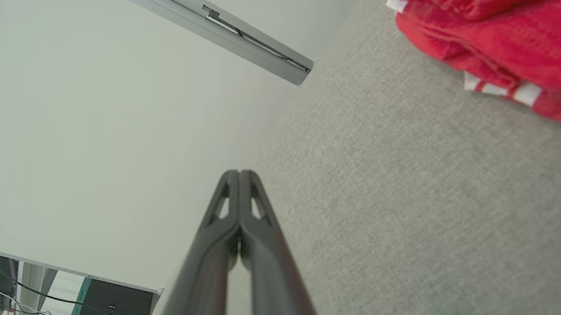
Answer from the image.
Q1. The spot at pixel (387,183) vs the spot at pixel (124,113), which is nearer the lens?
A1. The spot at pixel (387,183).

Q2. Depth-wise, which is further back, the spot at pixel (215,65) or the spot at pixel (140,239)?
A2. The spot at pixel (140,239).

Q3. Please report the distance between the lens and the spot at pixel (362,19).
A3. 31.4 centimetres.

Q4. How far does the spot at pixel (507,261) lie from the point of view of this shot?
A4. 12.9 centimetres.

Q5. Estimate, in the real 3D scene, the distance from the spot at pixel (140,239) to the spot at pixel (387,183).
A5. 94.3 centimetres.

